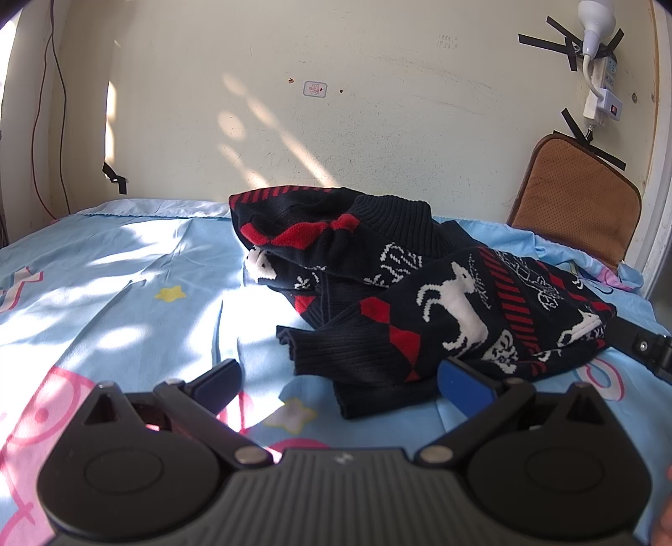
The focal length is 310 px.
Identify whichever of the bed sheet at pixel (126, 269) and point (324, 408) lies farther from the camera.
The bed sheet at pixel (126, 269), I'd say.
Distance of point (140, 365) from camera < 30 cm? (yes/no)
yes
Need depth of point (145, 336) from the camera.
Around 0.185 m.
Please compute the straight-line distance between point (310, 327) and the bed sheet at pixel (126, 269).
About 0.195 m.
